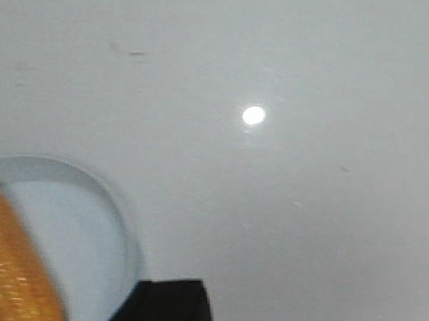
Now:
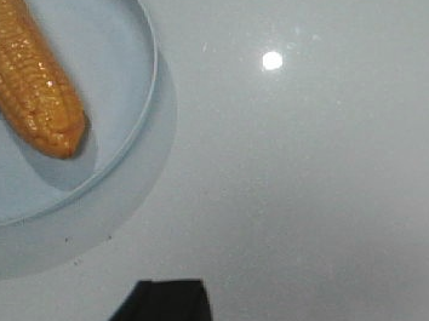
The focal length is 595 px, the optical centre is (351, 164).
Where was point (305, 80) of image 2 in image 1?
[262, 265]
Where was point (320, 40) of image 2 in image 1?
[274, 225]
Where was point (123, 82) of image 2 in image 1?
[97, 277]
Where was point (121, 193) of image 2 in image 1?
out of view
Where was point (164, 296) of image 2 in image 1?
on the gripper
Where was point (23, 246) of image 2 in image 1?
out of view
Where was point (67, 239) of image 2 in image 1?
out of view
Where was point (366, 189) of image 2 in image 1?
out of view
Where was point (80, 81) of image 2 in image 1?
[58, 278]
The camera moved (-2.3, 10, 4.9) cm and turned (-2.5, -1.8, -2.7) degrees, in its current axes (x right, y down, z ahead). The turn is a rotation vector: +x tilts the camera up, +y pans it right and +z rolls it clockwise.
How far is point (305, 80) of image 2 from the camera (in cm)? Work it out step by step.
Same point in image 1: (262, 265)
Lens distortion: small
Without the rotation = (262, 265) rotated by (2.5, 1.8, 2.7) degrees = (278, 234)
Parallax in y = 234 − 80 = 154 px
Pixels from centre = 234 − 164 = 70 px
Depth = (focal length × move down − pixels from centre × move ahead) / parallax = (595 × 10 − 70 × 4.9) / 154 = (5950 − 343) / 154 = 5607 / 154 = 36.4 cm
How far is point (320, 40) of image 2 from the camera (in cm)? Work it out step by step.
Same point in image 1: (274, 225)
Lens distortion: small
Without the rotation = (274, 225) rotated by (2.5, 1.8, 2.7) degrees = (291, 195)
Parallax in y = 195 − 40 = 155 px
Pixels from centre = 195 − 164 = 31 px
Depth = (focal length × move down − pixels from centre × move ahead) / parallax = (595 × 10 − 31 × 4.9) / 155 = (5950 − 151.9) / 155 = 5798.1 / 155 = 37.4 cm
